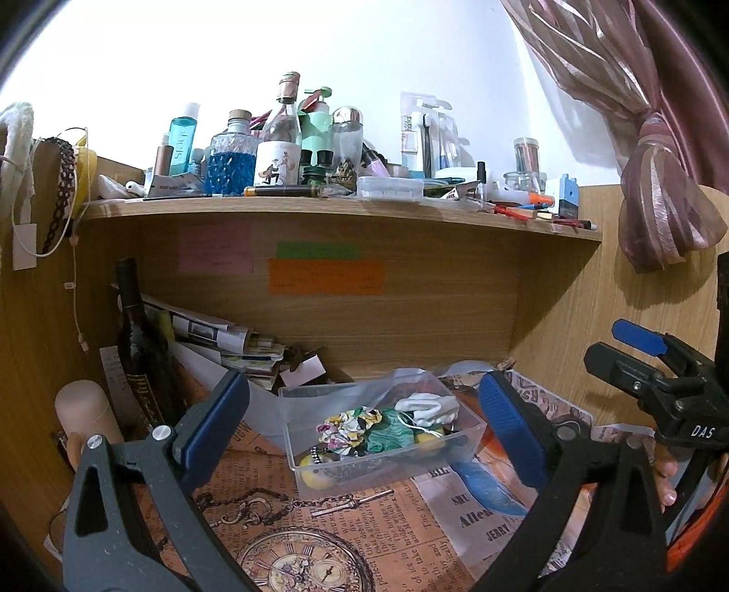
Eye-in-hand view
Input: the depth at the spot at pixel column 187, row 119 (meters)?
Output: About 0.287 metres.
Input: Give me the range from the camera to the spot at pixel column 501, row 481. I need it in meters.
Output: Approximately 0.285 metres.
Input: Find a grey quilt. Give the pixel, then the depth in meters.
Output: I can't tell, because I don't see any grey quilt.
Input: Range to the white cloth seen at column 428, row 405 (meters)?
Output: Somewhere near 0.349 metres.
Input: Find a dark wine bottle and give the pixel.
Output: column 137, row 346
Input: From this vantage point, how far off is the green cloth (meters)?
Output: Approximately 0.329 metres.
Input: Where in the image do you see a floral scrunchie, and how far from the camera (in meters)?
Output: column 349, row 421, 0.330 metres
